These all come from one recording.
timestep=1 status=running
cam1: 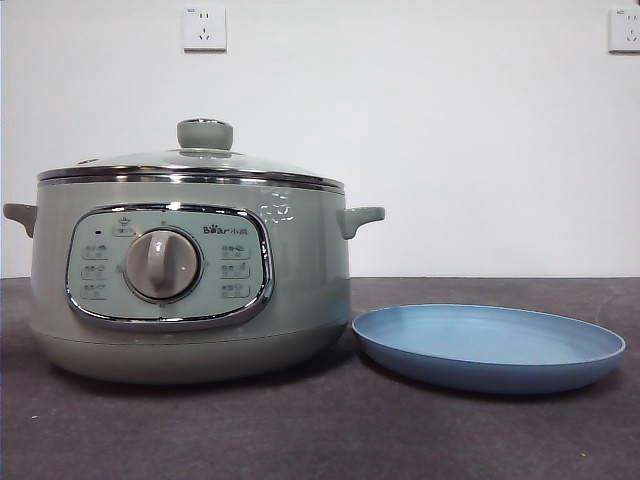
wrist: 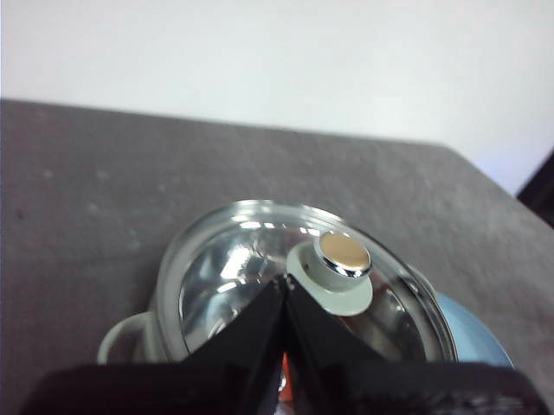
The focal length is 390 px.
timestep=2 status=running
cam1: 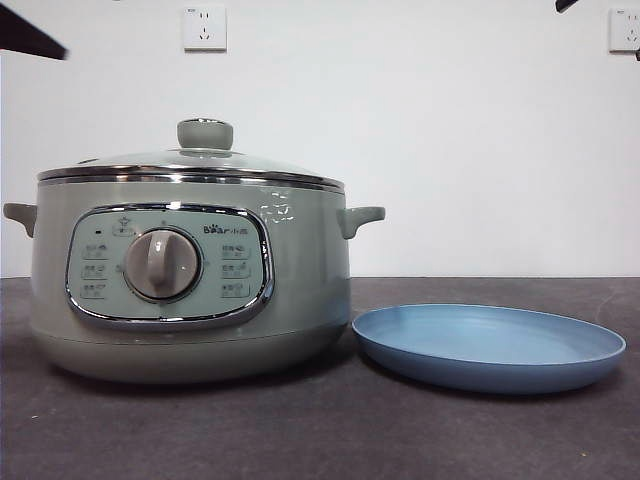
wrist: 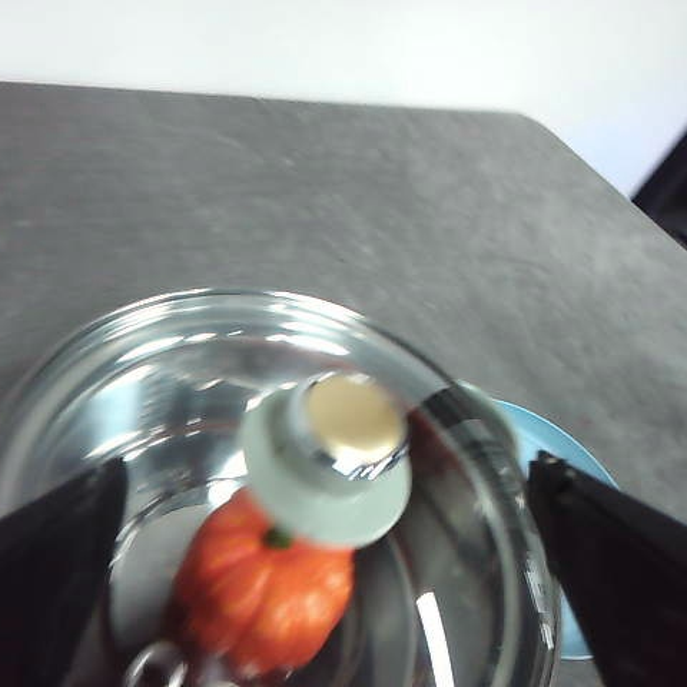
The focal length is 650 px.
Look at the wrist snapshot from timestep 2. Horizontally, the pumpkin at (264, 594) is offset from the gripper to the left.
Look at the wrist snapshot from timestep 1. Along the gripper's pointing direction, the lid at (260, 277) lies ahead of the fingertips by 20.3 centimetres.
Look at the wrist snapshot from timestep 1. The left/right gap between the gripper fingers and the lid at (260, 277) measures 2.2 centimetres left.
